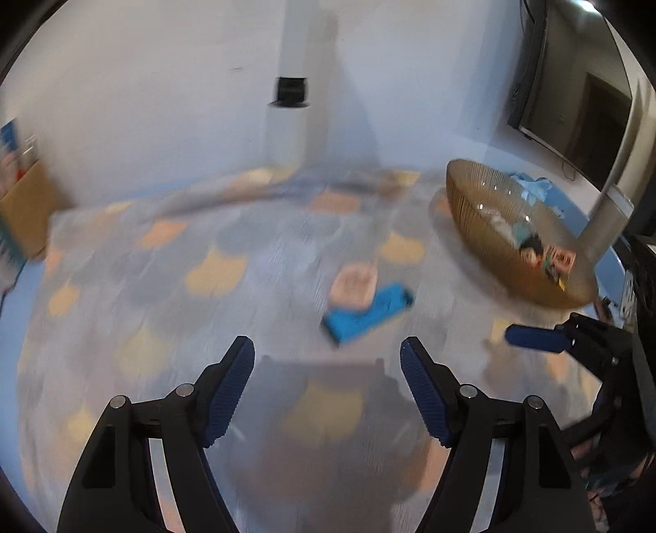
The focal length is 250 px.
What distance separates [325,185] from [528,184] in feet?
1.64

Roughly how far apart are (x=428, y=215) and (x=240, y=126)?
27.7cm

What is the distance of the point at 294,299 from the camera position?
0.667 feet

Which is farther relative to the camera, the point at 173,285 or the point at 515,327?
the point at 173,285

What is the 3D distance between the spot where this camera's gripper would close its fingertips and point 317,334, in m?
0.06

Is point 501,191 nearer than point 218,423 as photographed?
No

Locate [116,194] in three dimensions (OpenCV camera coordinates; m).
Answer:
(-0.311, -0.120, 0.267)

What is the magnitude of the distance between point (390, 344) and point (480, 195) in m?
0.27

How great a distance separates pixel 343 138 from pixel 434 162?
19.9cm

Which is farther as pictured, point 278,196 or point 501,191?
point 501,191

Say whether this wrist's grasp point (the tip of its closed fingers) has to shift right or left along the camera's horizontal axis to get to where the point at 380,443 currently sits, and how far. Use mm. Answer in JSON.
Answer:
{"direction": "right", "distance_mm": 37}

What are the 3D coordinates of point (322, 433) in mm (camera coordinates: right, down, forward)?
(-1, 102, 139)

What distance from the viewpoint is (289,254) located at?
8.59 inches

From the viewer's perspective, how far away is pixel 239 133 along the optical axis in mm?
283

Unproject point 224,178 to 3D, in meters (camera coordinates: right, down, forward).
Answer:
(-0.107, -0.104, 0.243)

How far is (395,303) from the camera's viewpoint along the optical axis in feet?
0.66

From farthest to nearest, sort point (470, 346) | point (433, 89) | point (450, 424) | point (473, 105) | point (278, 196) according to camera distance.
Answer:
point (473, 105) > point (433, 89) > point (278, 196) > point (470, 346) > point (450, 424)

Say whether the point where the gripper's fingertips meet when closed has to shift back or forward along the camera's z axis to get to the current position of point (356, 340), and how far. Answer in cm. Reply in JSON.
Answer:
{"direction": "forward", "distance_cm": 5.8}

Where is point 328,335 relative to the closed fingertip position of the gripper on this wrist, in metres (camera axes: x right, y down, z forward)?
(0.003, 0.011, 0.057)

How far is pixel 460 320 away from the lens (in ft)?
0.69

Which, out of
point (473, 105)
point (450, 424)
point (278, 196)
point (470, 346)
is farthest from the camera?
point (473, 105)

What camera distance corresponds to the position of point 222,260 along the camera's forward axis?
0.698 feet

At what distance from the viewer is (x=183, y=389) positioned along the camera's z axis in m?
0.07

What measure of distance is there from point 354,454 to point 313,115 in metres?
0.38

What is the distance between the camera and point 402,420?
149 mm

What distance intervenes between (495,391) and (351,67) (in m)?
0.40

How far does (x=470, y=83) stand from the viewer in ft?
0.95
